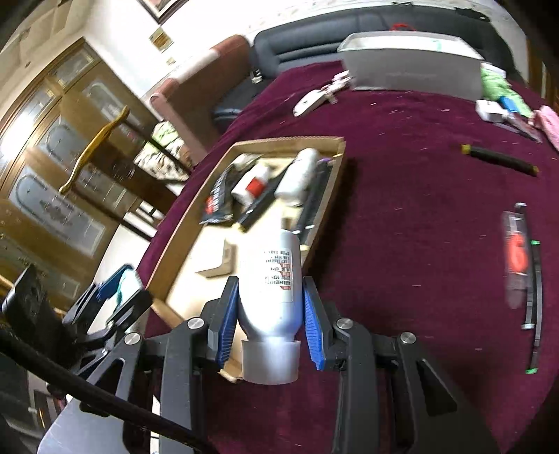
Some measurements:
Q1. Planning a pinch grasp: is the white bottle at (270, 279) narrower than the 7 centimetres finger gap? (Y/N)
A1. Y

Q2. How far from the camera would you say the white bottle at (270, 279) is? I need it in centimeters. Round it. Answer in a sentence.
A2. From the lens, the white bottle at (270, 279) is about 10 centimetres away.

